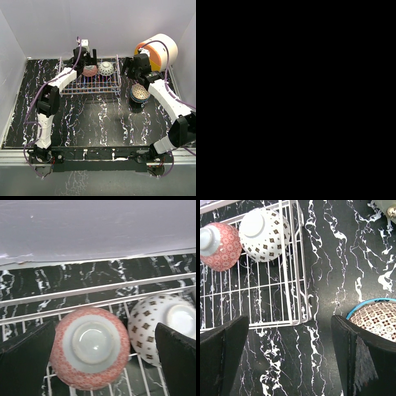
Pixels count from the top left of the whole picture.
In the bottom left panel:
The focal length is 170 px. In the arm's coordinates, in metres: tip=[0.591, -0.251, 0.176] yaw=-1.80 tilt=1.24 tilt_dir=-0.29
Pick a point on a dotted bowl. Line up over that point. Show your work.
Dotted bowl: at (143, 325)
Going straight down, the gripper lands at: (96, 337)
Error right in the picture ~ 0.068 m
Error up in the picture ~ 0.023 m
Picture right, in the arm's axes = (cos(yaw), sin(yaw)) = (cos(-1.80), sin(-1.80)) = (-0.227, -0.974)
Picture up, in the arm's axes = (-sin(yaw), cos(yaw)) = (0.974, -0.227)
Move = error right * picture right + error up * picture up = 0.068 * (-0.227, -0.974) + 0.023 * (0.974, -0.227) = (0.007, -0.071) m
Target = tip + move = (0.591, -0.251) + (0.007, -0.071) = (0.598, -0.322) m
Distance to move = sqrt(0.007**2 + (-0.071)**2) = 0.071 m
Lined up to begin with (within 0.02 m)? 0.071 >= 0.02, so no
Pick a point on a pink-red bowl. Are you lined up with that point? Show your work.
Pink-red bowl: at (90, 349)
Going straight down, the gripper lands at: (96, 337)
Error right in the picture ~ -0.007 m
Error up in the picture ~ -0.014 m
Picture right, in the arm's axes = (cos(yaw), sin(yaw)) = (cos(-1.80), sin(-1.80)) = (-0.227, -0.974)
Picture up, in the arm's axes = (-sin(yaw), cos(yaw)) = (0.974, -0.227)
Move = error right * picture right + error up * picture up = -0.007 * (-0.227, -0.974) + (-0.014) * (0.974, -0.227) = (-0.012, 0.010) m
Target = tip + move = (0.591, -0.251) + (-0.012, 0.010) = (0.579, -0.241) m
Distance to move = sqrt((-0.012)**2 + 0.010**2) = 0.016 m
Lined up (within 0.02 m)? 0.016 < 0.02, so yes
